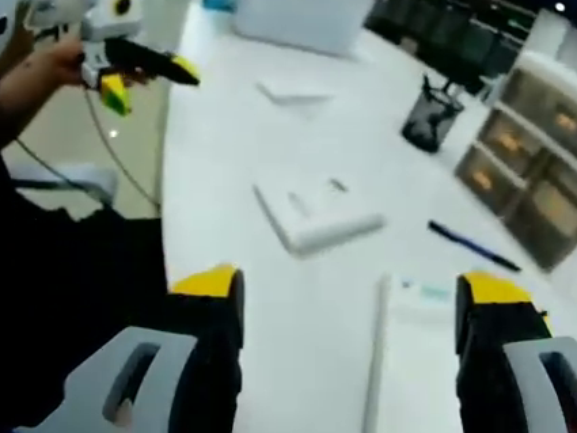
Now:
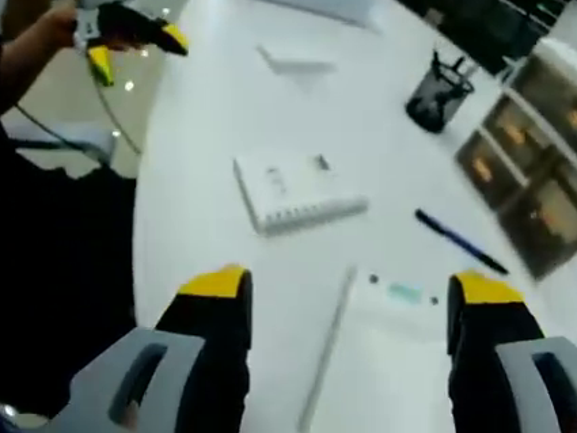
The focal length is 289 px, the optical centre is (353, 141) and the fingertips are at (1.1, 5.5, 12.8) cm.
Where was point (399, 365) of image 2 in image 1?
[444, 361]
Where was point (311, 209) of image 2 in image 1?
[336, 228]
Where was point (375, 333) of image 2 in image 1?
[417, 334]
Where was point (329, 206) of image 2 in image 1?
[351, 225]
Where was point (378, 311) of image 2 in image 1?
[415, 314]
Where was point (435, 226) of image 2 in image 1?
[447, 234]
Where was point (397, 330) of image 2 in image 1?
[435, 328]
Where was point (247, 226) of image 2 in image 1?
[279, 247]
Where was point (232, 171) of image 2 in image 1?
[255, 197]
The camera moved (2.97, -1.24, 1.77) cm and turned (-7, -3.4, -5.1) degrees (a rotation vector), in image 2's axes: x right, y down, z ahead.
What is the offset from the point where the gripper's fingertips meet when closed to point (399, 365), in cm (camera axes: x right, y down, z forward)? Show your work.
In image 1: (444, 361)
Lens distortion: significant, but it mostly cancels in the depth
Without the rotation = (444, 361) rotated by (7, 3.4, 5.1) degrees = (438, 320)
Parallax in y = 320 - 365 = -45 px
Pixels from centre = 320 - 141 = 179 px
Depth = (focal length * move down - pixels from centre * move ahead) / parallax = (289 * (-1.24) - 179 * 1.77) / (-45) = (-358.36 - 316.83) / (-45) = -675.19 / (-45) = 15.0 cm
Right of the camera: about 3.1 cm
Down from the camera: about 15.2 cm
Offset = (right, down, depth) - fingertips = (3.1, 15.2, 15.0) - (1.1, 5.5, 12.8) = (2.0, 9.7, 2.2) cm
Between the fingers? no
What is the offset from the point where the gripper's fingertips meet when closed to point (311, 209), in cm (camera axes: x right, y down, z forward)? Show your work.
In image 1: (336, 228)
Lens distortion: small
Without the rotation = (336, 228) rotated by (7, 3.4, 5.1) degrees = (348, 190)
Parallax in x = 348 - 311 = 37 px
Pixels from centre = 348 - 353 = -5 px
Depth = (focal length * move right - pixels from centre * move ahead) / parallax = (289 * 2.97 - (-5) * 1.77) / 37 = (858.33 - (-8.85)) / 37 = 867.18 / 37 = 23.4 cm
Right of the camera: about -3.5 cm
Down from the camera: about 5.7 cm
Offset = (right, down, depth) - fingertips = (-3.5, 5.7, 23.4) - (1.1, 5.5, 12.8) = (-4.6, 0.2, 10.6) cm
Between the fingers? no
